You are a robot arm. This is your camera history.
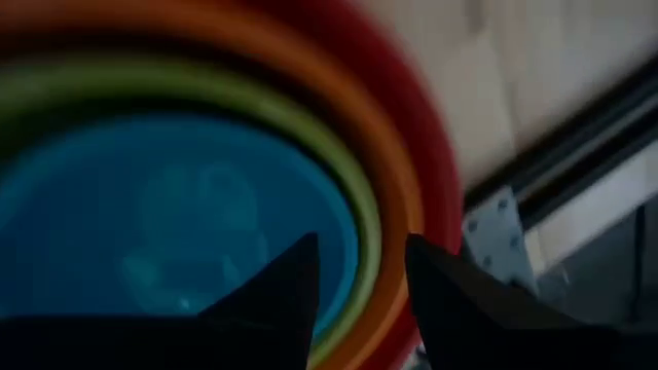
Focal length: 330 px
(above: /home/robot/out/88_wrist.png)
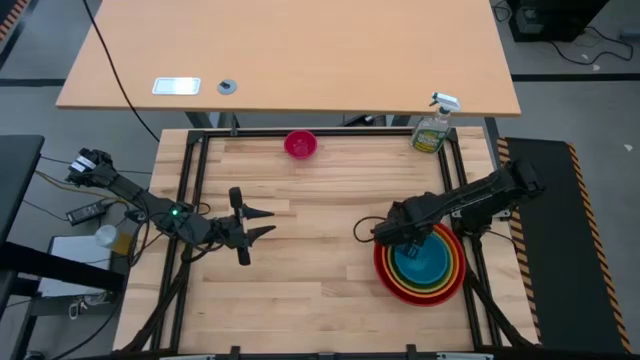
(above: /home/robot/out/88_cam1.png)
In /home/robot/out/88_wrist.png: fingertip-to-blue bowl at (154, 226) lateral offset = Left by 96 millimetres
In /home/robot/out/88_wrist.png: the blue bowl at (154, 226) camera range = 160 millimetres
